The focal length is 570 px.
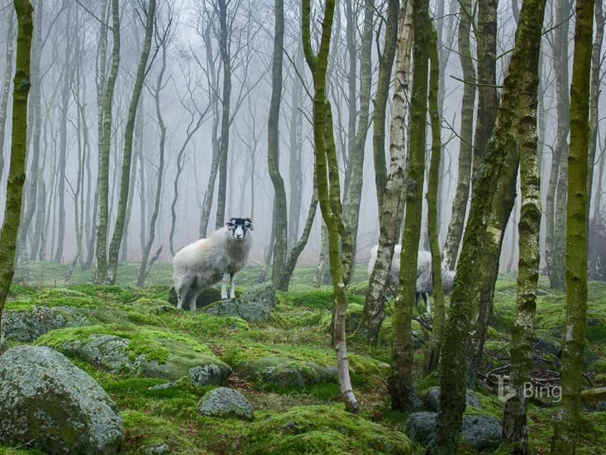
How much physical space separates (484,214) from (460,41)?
8.12m

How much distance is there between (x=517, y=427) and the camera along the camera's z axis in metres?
5.58

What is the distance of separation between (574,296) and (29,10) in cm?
560

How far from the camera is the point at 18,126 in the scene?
5.48 m

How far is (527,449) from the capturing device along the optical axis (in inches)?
215

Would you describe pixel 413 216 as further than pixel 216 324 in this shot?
No

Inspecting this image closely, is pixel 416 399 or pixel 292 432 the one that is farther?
pixel 416 399

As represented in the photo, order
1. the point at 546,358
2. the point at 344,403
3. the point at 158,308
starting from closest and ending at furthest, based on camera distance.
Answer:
1. the point at 344,403
2. the point at 546,358
3. the point at 158,308

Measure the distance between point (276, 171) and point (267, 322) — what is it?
715 centimetres

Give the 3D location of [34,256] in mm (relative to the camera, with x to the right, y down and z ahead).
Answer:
(-17570, 1867, 36665)

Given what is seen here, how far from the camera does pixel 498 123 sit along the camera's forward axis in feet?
17.5

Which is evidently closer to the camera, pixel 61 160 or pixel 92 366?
pixel 92 366

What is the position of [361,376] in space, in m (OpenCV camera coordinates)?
(0.85, 2.15, 8.19)

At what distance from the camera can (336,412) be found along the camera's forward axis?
5.81 meters

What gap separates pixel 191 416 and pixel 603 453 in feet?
14.3

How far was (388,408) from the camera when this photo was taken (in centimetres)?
687

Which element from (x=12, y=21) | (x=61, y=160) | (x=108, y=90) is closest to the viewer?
(x=108, y=90)

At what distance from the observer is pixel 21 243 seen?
25823 mm

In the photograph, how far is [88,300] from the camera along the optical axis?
10.2m

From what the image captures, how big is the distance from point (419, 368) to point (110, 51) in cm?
4436

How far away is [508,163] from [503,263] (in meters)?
50.9

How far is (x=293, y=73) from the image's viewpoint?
43.8 meters

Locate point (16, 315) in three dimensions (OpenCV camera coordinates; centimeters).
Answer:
(-435, 134, 850)
